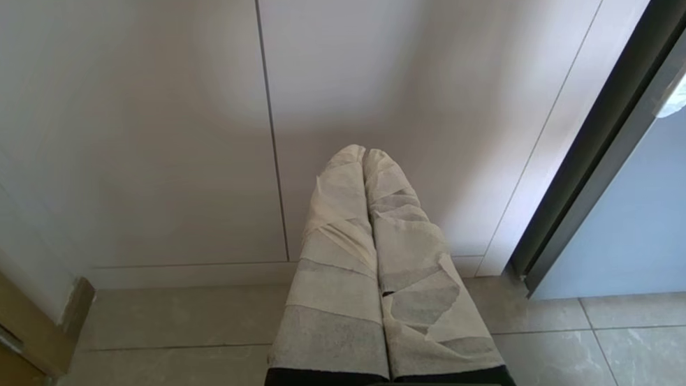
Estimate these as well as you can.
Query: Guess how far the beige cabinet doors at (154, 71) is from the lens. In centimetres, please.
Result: Maybe 64.3 cm.
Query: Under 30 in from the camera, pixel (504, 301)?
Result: No
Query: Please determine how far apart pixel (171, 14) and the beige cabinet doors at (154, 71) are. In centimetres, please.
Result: Roughly 9.7 cm.
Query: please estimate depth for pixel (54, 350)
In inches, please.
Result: I'd say 36.3 in.
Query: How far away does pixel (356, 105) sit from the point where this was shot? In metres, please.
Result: Roughly 0.732 m from the viewpoint.
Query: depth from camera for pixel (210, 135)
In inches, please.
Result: 29.4 in, roughly.
